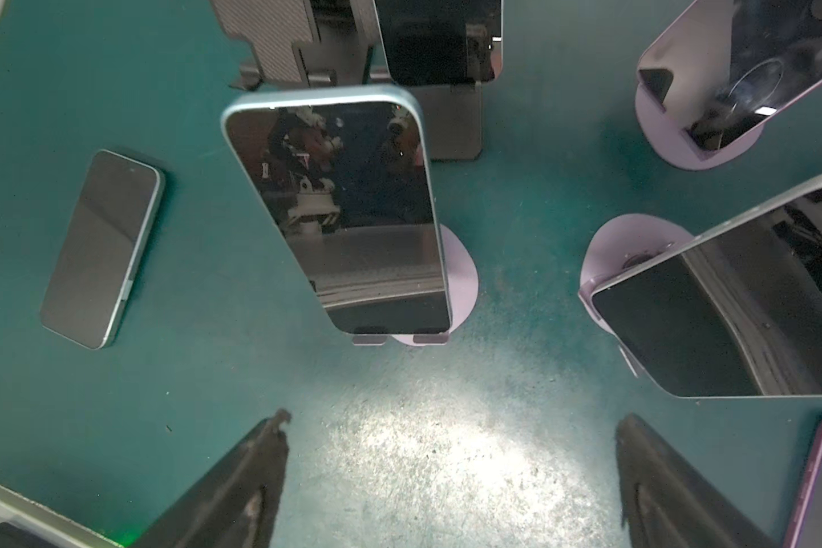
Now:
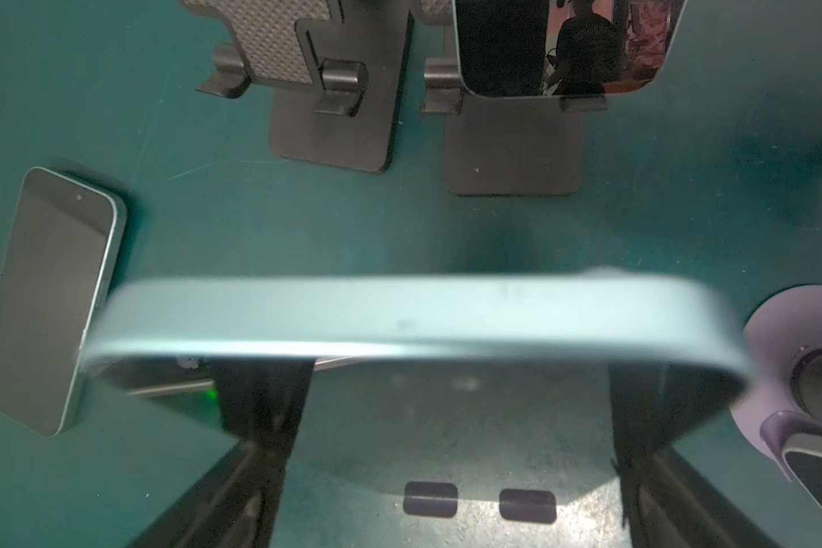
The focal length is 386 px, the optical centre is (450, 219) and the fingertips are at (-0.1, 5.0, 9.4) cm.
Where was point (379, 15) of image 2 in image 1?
[348, 44]
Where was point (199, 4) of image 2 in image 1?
[235, 33]
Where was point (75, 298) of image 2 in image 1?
[124, 243]
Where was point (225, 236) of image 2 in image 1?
[237, 196]
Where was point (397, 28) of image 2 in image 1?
[360, 54]
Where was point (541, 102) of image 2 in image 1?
[440, 89]
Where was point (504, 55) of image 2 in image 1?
[413, 57]
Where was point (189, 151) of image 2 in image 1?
[213, 137]
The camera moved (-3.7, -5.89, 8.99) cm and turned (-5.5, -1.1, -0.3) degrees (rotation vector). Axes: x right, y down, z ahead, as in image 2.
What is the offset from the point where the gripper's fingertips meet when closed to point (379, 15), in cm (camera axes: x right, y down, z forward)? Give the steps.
Same point in image 1: (348, 44)
Lens distortion: small
With the camera's turn undone = (348, 44) rotated by (5.5, 1.1, 0.3) degrees = (352, -2)
Shift in x = 352 − 379 = -27 px
Pixels from centre = 352 − 450 = -98 px
Depth = (focal length × move right − pixels from centre × move ahead) / shift = (386 × (-3.7) − (-98) × 8.99) / (-27) = (-1428.2 − (-881.02)) / (-27) = -547.18 / (-27) = 20.3 cm
Right of the camera ≈ -3.8 cm
Down from the camera ≈ -10.1 cm
From the fingertips = (right, down, depth) − fingertips = (-3.8, -10.1, 20.3) − (-0.1, 5.0, 9.4) = (-3.7, -15.1, 10.9) cm
If I closed now, would that point be between the fingertips? no
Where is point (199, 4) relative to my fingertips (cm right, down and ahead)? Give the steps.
Same point in image 1: (235, 33)
Lens distortion: small
With the camera's turn undone = (235, 33) rotated by (5.5, 1.1, 0.3) degrees = (235, -14)
Shift in x = 235 − 199 = 36 px
Pixels from centre = 235 − 450 = -215 px
Depth = (focal length × move right − pixels from centre × move ahead) / shift = (386 × (-3.7) − (-215) × 8.99) / 36 = (-1428.2 − (-1932.85)) / 36 = 504.65 / 36 = 14.0 cm
Right of the camera ≈ -9.2 cm
Down from the camera ≈ -7.4 cm
From the fingertips = (right, down, depth) − fingertips = (-9.2, -7.4, 14.0) − (-0.1, 5.0, 9.4) = (-9.1, -12.4, 4.6) cm
If I closed now, would that point be between the fingertips? no
